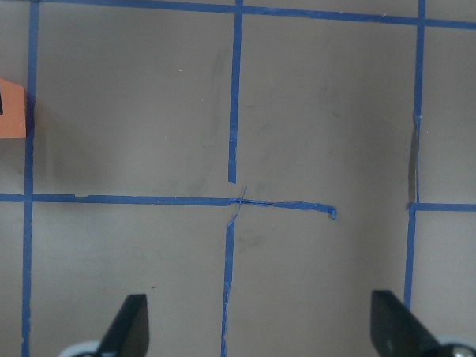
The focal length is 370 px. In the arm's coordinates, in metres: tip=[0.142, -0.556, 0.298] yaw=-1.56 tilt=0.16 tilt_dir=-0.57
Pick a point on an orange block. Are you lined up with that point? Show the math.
Orange block: pixel (5, 125)
Spot straight below the gripper: (221, 221)
Offset right in the picture ~ -0.233 m
Offset up in the picture ~ 0.116 m
Picture right, in the arm's axes = (cos(yaw), sin(yaw)) = (cos(-1.56), sin(-1.56)) = (0.011, -1.000)
Picture up, in the arm's axes = (-sin(yaw), cos(yaw)) = (1.000, 0.011)
Move = offset right * picture right + offset up * picture up = -0.233 * (0.011, -1.000) + 0.116 * (1.000, 0.011) = (0.113, 0.234) m
Target = tip + move = (0.142, -0.556) + (0.113, 0.234) = (0.255, -0.322) m
Distance to move = sqrt(0.113**2 + 0.234**2) = 0.260 m
Lined up (within 0.02 m)? 0.260 >= 0.02, so no
